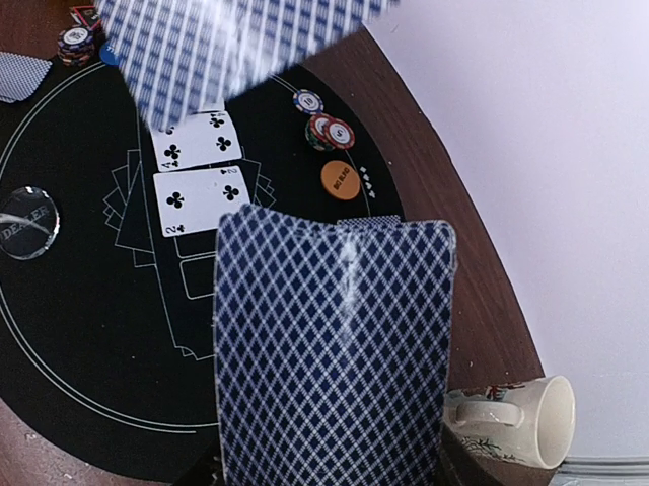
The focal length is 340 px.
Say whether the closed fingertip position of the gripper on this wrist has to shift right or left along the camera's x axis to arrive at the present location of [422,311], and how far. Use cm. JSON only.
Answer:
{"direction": "right", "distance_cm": 1.8}

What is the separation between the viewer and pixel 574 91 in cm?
33.7

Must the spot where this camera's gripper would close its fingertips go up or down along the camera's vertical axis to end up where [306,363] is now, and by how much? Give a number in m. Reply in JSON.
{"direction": "up", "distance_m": 0.029}

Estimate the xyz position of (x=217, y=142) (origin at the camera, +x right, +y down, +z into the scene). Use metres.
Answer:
(-0.110, -0.096, 0.318)

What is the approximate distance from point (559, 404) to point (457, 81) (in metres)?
0.46

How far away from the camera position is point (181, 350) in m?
0.25

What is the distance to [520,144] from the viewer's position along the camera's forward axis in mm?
422

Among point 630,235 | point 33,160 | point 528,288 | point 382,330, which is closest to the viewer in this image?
point 382,330

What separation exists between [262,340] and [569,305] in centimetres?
52.3

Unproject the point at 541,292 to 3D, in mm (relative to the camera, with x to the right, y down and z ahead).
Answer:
(326, 80, 457)

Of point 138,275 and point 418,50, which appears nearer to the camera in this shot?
point 138,275

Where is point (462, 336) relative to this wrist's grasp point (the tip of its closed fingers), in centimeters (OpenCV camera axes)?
(16.7, 6.7, 30.8)

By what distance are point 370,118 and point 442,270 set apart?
1.349ft

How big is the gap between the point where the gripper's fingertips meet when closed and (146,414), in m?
0.20

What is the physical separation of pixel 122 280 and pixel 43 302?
2.81 inches

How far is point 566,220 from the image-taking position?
0.40m

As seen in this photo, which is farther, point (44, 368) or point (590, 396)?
point (590, 396)

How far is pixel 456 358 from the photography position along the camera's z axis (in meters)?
0.39

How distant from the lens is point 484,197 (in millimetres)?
492

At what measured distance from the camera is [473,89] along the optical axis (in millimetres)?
449

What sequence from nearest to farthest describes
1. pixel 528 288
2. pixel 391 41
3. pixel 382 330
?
pixel 382 330, pixel 528 288, pixel 391 41

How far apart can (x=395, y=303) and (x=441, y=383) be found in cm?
2.1

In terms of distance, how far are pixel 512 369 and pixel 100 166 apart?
1.859 feet

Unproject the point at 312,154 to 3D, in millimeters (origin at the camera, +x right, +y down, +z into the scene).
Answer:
(-18, -95, 373)

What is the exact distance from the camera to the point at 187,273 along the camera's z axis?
0.885 ft

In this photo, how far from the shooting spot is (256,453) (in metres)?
0.06
